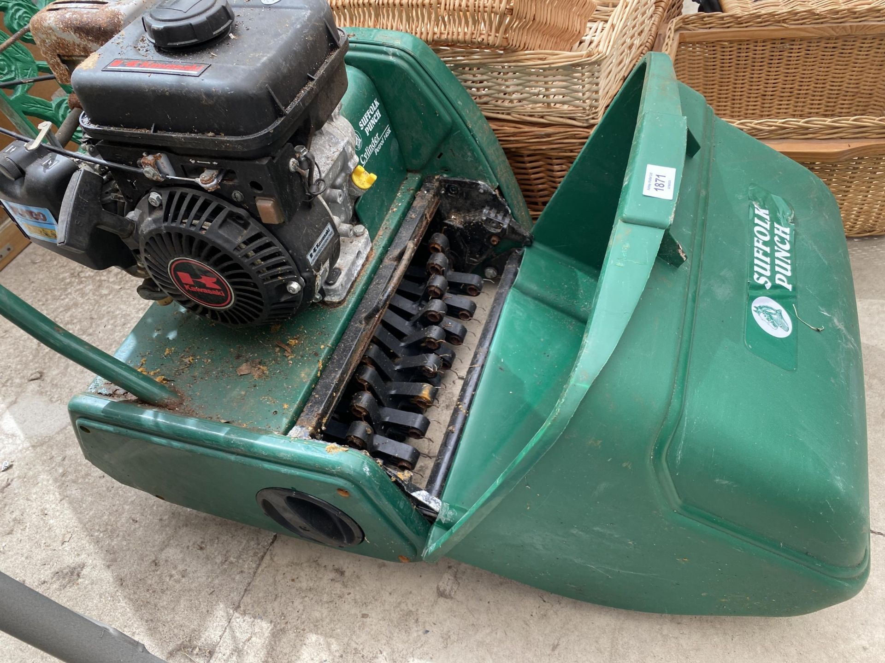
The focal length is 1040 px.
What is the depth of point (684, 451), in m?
0.80
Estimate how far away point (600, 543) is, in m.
0.87
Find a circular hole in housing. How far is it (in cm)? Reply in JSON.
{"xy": [309, 517], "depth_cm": 95.1}
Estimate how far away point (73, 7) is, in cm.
92.8
